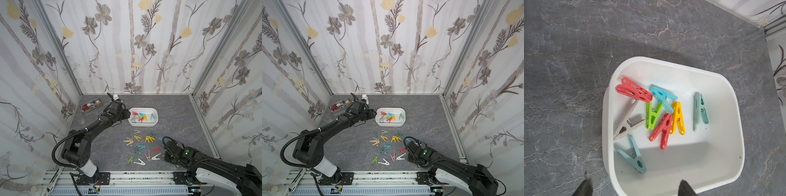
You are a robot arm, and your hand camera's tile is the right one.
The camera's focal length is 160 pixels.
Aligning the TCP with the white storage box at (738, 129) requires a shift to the right.
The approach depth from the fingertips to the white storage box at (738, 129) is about 157 mm.
